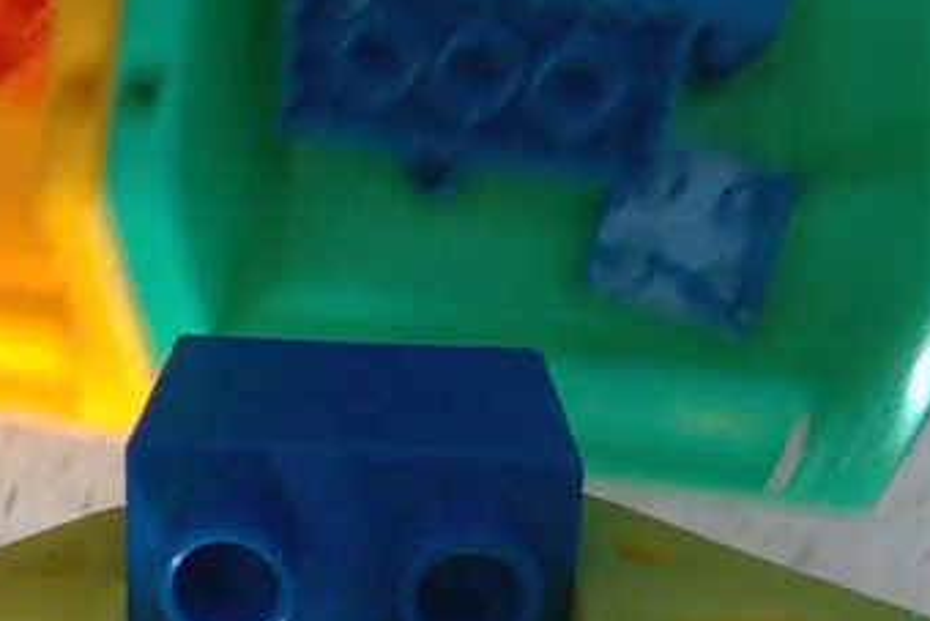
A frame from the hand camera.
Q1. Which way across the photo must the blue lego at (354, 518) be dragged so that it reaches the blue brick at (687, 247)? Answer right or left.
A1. Right.

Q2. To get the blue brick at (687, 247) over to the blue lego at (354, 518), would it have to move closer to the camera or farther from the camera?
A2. Closer.

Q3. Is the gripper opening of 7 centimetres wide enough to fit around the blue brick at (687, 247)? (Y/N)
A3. Y.

